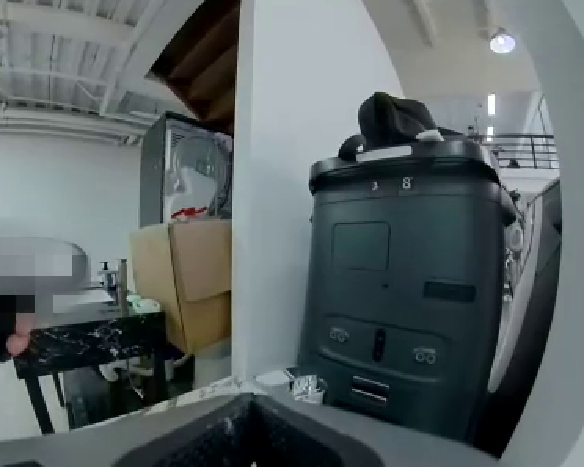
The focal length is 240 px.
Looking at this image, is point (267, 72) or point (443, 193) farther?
point (267, 72)

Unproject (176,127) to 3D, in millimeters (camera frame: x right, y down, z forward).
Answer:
(-735, -731, 1441)

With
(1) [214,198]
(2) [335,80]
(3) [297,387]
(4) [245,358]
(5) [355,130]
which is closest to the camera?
(3) [297,387]

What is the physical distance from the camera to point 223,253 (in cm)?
80.3

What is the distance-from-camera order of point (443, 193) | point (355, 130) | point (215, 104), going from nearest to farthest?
point (443, 193) < point (355, 130) < point (215, 104)

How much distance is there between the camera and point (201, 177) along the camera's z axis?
61.51 inches

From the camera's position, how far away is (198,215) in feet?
3.846

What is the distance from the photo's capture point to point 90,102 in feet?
6.857

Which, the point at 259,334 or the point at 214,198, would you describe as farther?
the point at 214,198

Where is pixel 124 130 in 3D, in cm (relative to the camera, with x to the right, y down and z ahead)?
(-188.4, -129.4, 234.2)

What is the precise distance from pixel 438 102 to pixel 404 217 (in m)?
5.573

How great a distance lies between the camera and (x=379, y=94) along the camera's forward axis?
0.640 m

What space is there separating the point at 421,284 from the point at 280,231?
515 mm

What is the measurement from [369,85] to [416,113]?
4.572ft

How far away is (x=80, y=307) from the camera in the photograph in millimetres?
635

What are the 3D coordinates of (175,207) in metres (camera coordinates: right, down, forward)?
(-0.731, -0.184, 1.404)

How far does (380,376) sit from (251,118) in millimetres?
882

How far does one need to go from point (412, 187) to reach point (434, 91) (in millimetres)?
5449

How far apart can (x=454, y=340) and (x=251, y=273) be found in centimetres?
60.4

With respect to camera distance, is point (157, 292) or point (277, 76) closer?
point (157, 292)

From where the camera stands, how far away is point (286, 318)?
2.915ft

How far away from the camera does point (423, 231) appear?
20.81 inches

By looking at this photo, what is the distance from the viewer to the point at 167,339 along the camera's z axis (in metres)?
0.701
